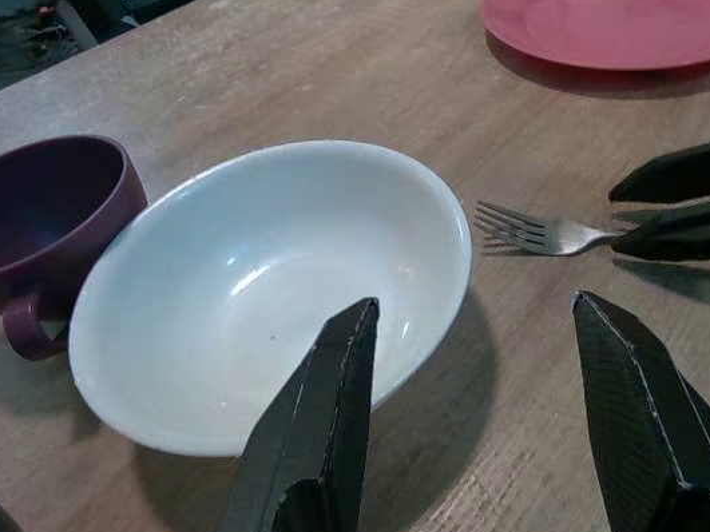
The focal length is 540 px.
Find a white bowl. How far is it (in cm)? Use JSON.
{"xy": [203, 305], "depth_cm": 24.9}
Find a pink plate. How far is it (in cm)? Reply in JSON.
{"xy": [623, 8], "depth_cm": 42.8}
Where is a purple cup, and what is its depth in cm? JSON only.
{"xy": [70, 191], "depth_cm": 28.4}
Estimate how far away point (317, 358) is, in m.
0.08
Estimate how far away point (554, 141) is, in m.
0.33
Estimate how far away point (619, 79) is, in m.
0.36
